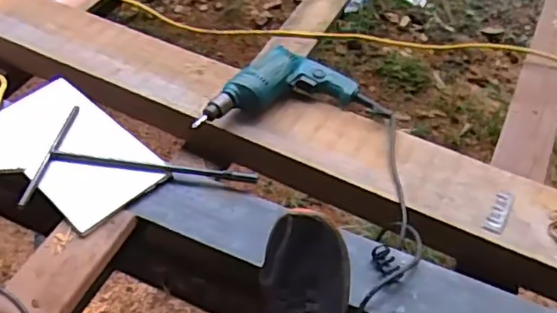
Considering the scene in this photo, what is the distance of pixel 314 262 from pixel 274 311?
0.300 feet

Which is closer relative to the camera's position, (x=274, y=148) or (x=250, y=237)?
(x=250, y=237)

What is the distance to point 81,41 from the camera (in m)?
1.187

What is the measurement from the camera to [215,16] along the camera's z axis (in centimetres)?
286.1

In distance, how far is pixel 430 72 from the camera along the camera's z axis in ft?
7.990

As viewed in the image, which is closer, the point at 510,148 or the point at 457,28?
the point at 510,148

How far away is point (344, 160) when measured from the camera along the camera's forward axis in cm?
93.6

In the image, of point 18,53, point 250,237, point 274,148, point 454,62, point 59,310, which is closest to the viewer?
point 59,310

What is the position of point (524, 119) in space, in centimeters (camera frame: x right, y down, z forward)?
(46.4, -7.0, 111.9)

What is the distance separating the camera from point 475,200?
0.882 meters

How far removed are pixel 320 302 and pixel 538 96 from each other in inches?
28.97

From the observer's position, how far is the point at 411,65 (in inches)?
97.16

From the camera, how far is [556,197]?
35.72 inches

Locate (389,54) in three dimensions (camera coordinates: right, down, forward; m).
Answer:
(0.475, -0.436, 2.540)

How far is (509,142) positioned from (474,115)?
128.7cm

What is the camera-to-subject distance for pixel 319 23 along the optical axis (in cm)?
135.3

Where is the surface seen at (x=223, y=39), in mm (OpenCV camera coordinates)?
(-246, -522, 2651)

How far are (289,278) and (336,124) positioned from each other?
0.396 m

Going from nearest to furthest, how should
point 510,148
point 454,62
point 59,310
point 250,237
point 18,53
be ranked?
point 59,310, point 250,237, point 510,148, point 18,53, point 454,62

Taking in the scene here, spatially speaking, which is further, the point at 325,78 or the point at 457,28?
the point at 457,28

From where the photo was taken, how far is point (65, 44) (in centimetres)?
118.7

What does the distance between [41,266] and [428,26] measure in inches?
92.93

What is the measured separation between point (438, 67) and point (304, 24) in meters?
1.272
